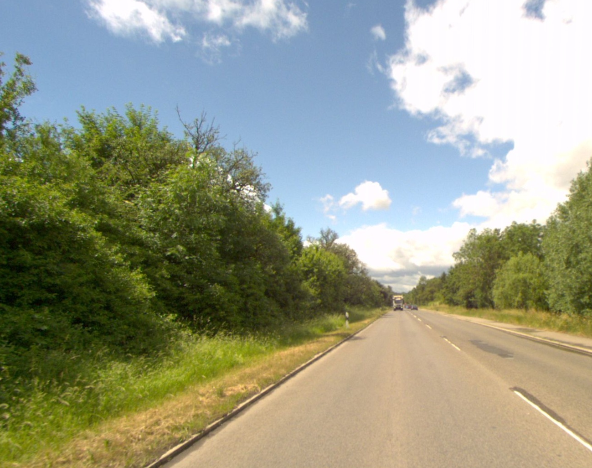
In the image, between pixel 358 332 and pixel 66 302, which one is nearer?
pixel 66 302

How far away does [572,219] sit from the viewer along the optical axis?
1989 cm

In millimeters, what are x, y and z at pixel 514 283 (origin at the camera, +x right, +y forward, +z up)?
(20386, 35151, -4294)

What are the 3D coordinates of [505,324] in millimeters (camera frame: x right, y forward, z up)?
(14994, 26714, -6267)

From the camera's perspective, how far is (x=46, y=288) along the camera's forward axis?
1025 centimetres

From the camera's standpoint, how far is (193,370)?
406 inches

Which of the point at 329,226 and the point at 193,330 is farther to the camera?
the point at 329,226

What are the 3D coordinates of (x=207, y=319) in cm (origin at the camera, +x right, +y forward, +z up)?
(-302, 1613, -319)

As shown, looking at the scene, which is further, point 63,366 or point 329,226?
point 329,226

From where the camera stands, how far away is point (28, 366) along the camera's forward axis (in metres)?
7.98

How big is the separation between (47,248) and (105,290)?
1.52 metres

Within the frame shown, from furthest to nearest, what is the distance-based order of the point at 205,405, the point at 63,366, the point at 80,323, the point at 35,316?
the point at 80,323 → the point at 35,316 → the point at 63,366 → the point at 205,405

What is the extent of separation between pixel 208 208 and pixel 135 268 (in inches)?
183

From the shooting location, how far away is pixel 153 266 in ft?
53.4

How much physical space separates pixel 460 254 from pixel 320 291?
134 ft

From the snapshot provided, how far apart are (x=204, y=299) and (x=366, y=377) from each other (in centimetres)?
873

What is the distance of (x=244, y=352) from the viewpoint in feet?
44.8

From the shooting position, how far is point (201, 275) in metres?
17.3

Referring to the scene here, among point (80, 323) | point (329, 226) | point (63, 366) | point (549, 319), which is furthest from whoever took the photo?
point (329, 226)

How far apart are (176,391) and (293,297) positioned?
1861cm

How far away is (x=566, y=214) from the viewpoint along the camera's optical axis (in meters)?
21.7

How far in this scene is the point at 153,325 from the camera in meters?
12.9

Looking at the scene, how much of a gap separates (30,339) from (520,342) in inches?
622
